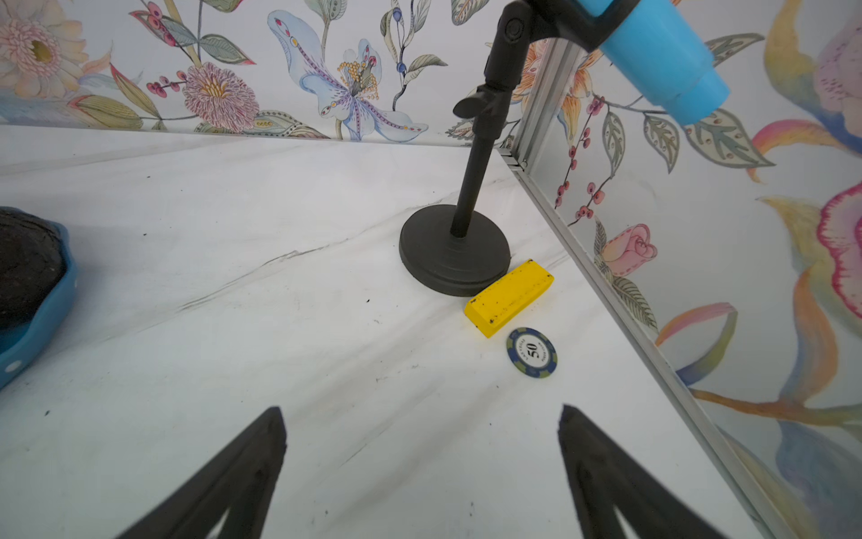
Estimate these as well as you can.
Suppose a robot drags the green leaf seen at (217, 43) a little to the right. Relative to the image, is that toward the centre or away from the centre?
toward the centre
Is the x-value of the poker chip seen at (531, 351) larger than that of the green leaf in the image?
yes
If a robot cleared objects in order of distance from the camera, nearest first, would the poker chip seen at (531, 351) be cleared before the green leaf?
yes
